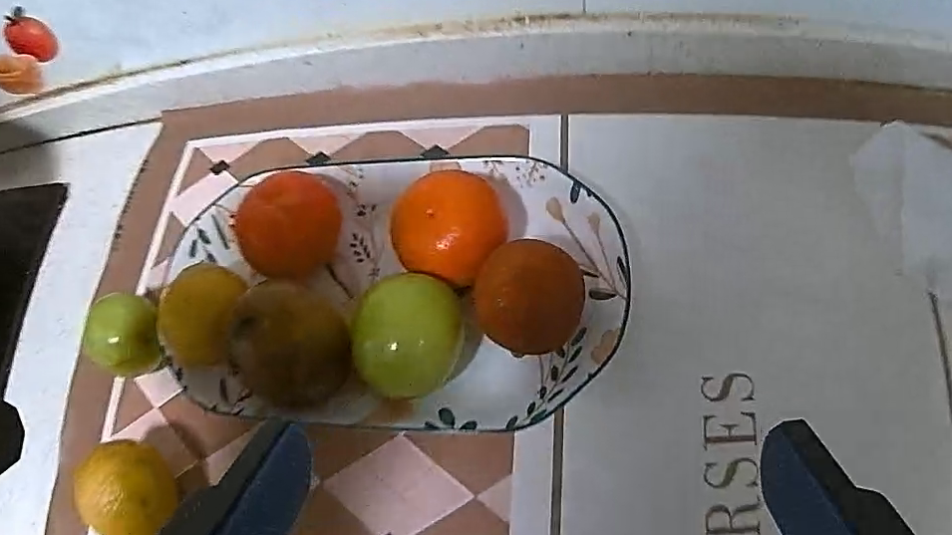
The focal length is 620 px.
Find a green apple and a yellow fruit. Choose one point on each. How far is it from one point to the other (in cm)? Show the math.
Green apple: pixel (407, 320), depth ≈ 27.6 cm
Yellow fruit: pixel (125, 491), depth ≈ 25.0 cm
Gap across the image ≈ 17.8 cm
Depth gap = 27.6 - 25.0 = 2.6 cm
Distance = √(gap across the image² + depth gap²) = √(17.8² + 2.6²) = 18.0 cm
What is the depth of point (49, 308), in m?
0.37
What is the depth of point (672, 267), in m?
0.34
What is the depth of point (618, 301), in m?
0.30
